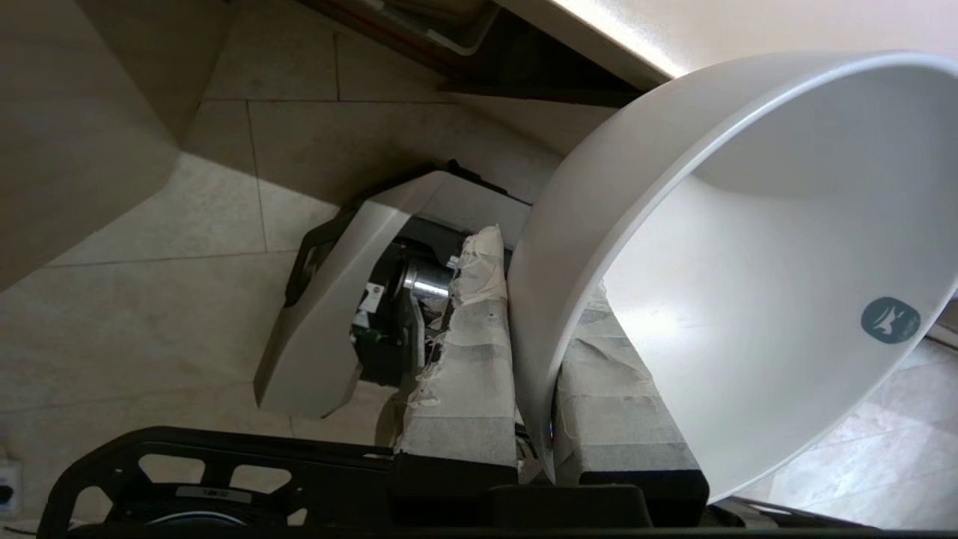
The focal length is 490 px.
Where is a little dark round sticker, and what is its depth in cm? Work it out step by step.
Location: (889, 317)
Edges: (879, 340), (901, 301)
Size in pixels = sqrt((901 - 879)^2 + (340 - 301)^2) = 45 px
Physical size: about 1.1 cm
Depth = focal length * physical size / size in pixels = 490 * 1.1 / 45 = 12.0 cm
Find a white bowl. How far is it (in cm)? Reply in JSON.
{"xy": [753, 199], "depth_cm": 13.5}
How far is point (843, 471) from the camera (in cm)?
206.0
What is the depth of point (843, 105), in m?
0.099
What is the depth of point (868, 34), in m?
0.288
